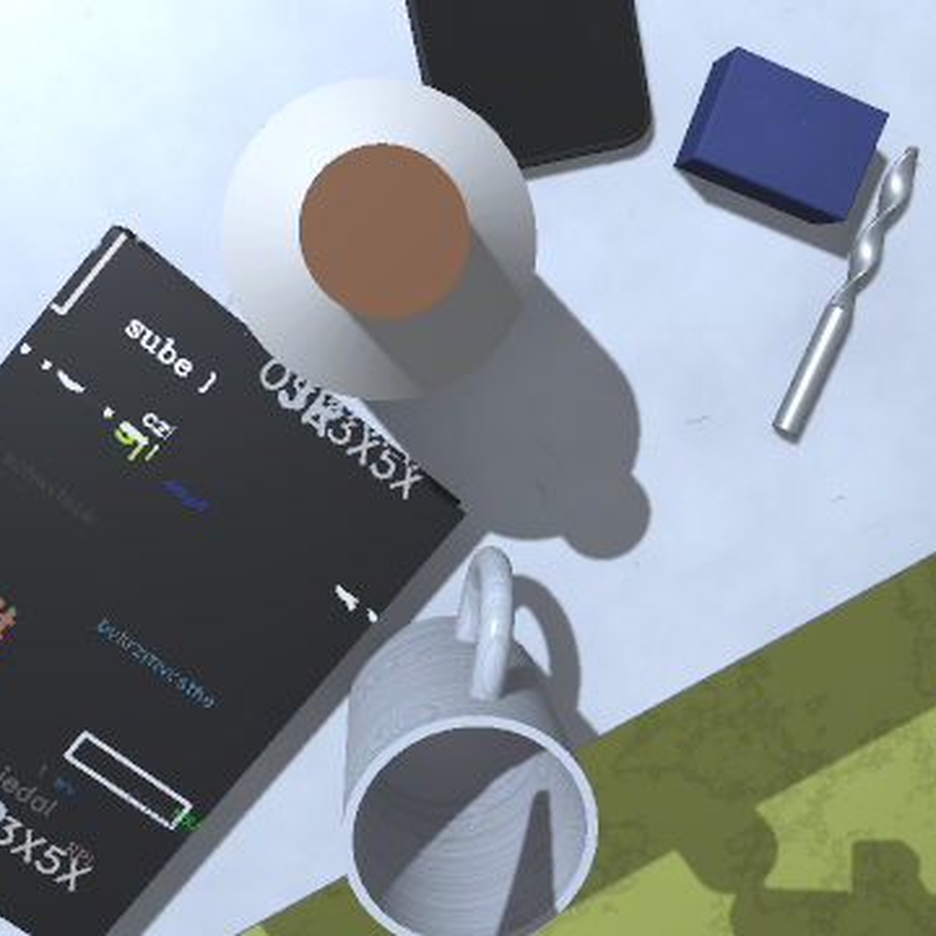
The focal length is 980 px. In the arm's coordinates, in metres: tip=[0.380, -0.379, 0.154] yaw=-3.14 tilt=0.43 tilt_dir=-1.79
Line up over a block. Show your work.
Block: at (781, 139)
Spot straight below the gripper: (394, 410)
Error right in the image: about 0.116 m
Error up in the image: about 0.092 m
Image right, in the arm's axes = (cos(yaw), sin(yaw)) = (cos(-3.14), sin(-3.14)) = (-1.000, -0.002)
Image up, in the arm's axes = (-sin(yaw), cos(yaw)) = (0.002, -1.000)
Move = error right * image right + error up * image up = 0.116 * (-1.000, -0.002) + 0.092 * (0.002, -1.000) = (-0.116, -0.092) m
Goal = tip + move = (0.380, -0.379) + (-0.116, -0.092) = (0.264, -0.471) m
Length of the move = sqrt((-0.116)^2 + (-0.092)^2) = 0.148 m
Lined up already (within 0.02 m)? 0.148 >= 0.02, so no
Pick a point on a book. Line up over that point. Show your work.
Book: at (110, 591)
Spot straight below the gripper: (394, 410)
Error right in the image: about -0.088 m
Error up in the image: about -0.059 m
Image right, in the arm's axes = (cos(yaw), sin(yaw)) = (cos(-3.14), sin(-3.14)) = (-1.000, -0.002)
Image up, in the arm's axes = (-sin(yaw), cos(yaw)) = (0.002, -1.000)
Move = error right * image right + error up * image up = -0.088 * (-1.000, -0.002) + (-0.059) * (0.002, -1.000) = (0.088, 0.059) m
Goal = tip + move = (0.380, -0.379) + (0.088, 0.059) = (0.468, -0.320) m
Length of the move = sqrt(0.088^2 + 0.059^2) = 0.106 m
Lined up already (within 0.02 m)? 0.106 >= 0.02, so no
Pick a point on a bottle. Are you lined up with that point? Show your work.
Bottle: at (378, 237)
Spot straight below the gripper: (394, 410)
Error right in the image: about -0.008 m
Error up in the image: about 0.049 m
Image right, in the arm's axes = (cos(yaw), sin(yaw)) = (cos(-3.14), sin(-3.14)) = (-1.000, -0.002)
Image up, in the arm's axes = (-sin(yaw), cos(yaw)) = (0.002, -1.000)
Move = error right * image right + error up * image up = -0.008 * (-1.000, -0.002) + 0.049 * (0.002, -1.000) = (0.008, -0.049) m
Goal = tip + move = (0.380, -0.379) + (0.008, -0.049) = (0.388, -0.428) m
Length of the move = sqrt(0.008^2 + (-0.049)^2) = 0.050 m
Lined up (within 0.02 m)? 0.050 >= 0.02, so no
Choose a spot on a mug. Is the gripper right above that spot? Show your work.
Mug: at (469, 791)
Spot straight below the gripper: (394, 410)
Error right in the image: about 0.032 m
Error up in the image: about -0.136 m
Image right, in the arm's axes = (cos(yaw), sin(yaw)) = (cos(-3.14), sin(-3.14)) = (-1.000, -0.002)
Image up, in the arm's axes = (-sin(yaw), cos(yaw)) = (0.002, -1.000)
Move = error right * image right + error up * image up = 0.032 * (-1.000, -0.002) + (-0.136) * (0.002, -1.000) = (-0.032, 0.136) m
Goal = tip + move = (0.380, -0.379) + (-0.032, 0.136) = (0.348, -0.243) m
Length of the move = sqrt((-0.032)^2 + 0.136^2) = 0.140 m
Lined up (within 0.02 m)? 0.140 >= 0.02, so no
